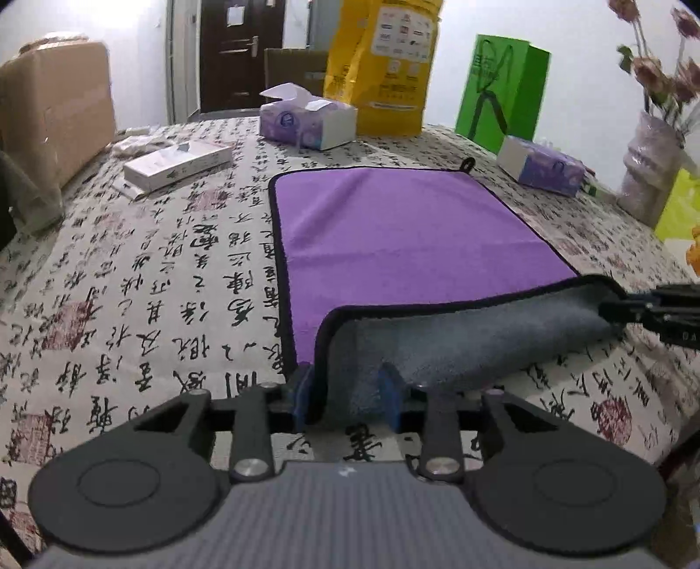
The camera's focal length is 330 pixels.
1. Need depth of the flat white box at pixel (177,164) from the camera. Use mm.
Around 343 millimeters
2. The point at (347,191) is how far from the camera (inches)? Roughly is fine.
Around 13 inches
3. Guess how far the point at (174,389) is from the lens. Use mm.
Around 157 millimeters
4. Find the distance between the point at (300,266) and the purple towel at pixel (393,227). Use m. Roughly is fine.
Around 0.10 meters
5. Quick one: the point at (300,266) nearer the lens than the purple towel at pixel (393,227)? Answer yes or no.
Yes
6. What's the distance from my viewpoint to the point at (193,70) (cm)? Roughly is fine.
Around 325 centimeters
